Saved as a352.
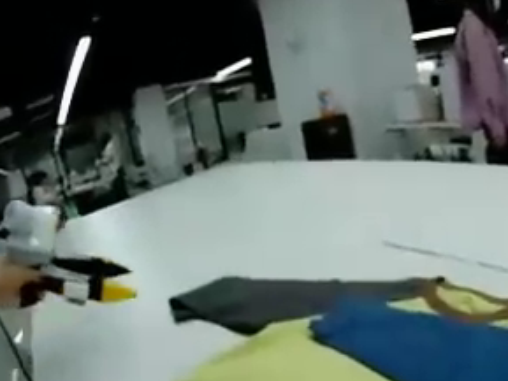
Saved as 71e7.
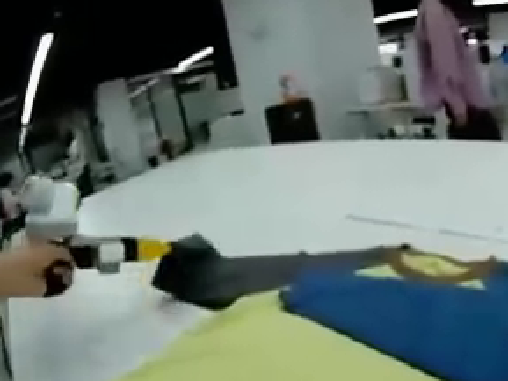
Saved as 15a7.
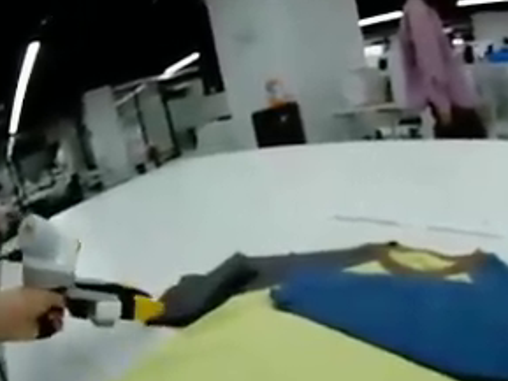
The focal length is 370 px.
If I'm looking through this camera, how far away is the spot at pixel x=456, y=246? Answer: approximately 405 millimeters
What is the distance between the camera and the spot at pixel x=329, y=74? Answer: approximately 3234 millimeters
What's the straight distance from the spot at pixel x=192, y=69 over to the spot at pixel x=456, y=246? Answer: approximately 5387 millimeters
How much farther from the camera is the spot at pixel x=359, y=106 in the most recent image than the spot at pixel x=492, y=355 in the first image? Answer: 2476 millimeters
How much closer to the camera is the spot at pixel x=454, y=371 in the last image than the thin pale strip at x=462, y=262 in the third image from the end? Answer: 214 millimeters
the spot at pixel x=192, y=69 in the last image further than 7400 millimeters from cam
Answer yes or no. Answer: no
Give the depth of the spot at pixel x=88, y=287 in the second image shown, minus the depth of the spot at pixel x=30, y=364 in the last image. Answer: 203 millimeters
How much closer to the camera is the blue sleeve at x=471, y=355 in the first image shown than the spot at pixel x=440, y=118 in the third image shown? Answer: 1416 millimeters
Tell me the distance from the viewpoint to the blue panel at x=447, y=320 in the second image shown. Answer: approximately 283 millimeters
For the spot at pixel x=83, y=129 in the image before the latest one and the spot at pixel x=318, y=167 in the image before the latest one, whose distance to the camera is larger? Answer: the spot at pixel x=83, y=129 in the image before the latest one
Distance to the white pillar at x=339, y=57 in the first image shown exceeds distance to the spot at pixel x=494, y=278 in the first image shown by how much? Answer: approximately 2586 millimeters
